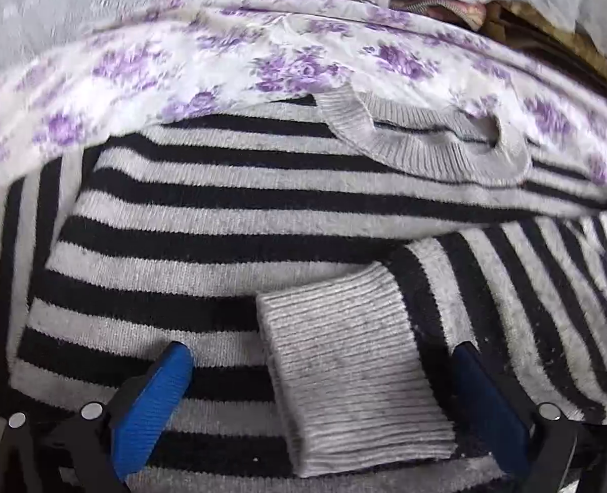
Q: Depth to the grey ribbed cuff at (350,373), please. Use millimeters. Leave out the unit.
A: 91
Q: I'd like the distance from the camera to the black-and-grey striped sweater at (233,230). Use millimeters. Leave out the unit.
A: 127
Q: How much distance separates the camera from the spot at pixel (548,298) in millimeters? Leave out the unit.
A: 110
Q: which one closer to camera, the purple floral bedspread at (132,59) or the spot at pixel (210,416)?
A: spot at pixel (210,416)
